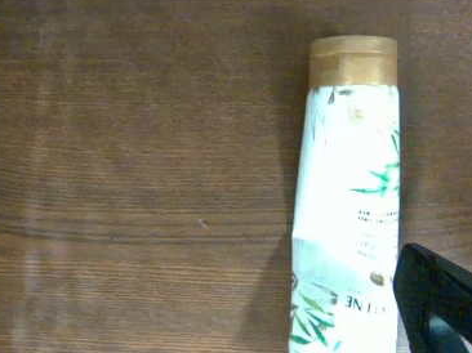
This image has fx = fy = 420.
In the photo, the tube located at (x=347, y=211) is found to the right of the gripper.
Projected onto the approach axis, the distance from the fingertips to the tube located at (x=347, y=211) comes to 12.1 centimeters.
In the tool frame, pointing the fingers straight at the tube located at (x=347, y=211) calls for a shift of 8.9 centimeters right and 7.9 centimeters down.
